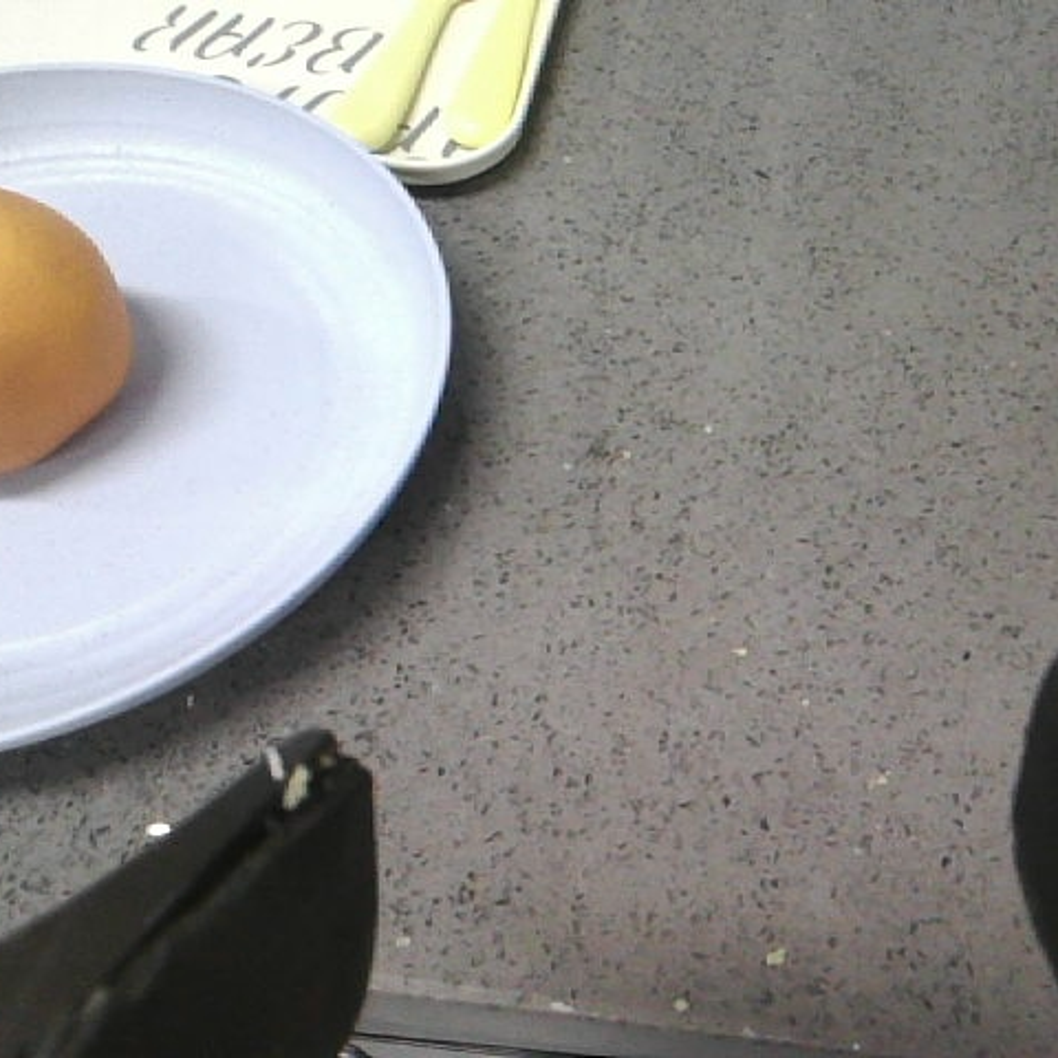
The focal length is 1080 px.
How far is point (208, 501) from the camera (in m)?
0.287
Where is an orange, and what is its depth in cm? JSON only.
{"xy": [34, 331], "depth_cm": 25.4}
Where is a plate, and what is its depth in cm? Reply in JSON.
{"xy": [234, 441], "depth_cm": 30.0}
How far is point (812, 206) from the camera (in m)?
0.369
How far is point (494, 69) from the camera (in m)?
0.382
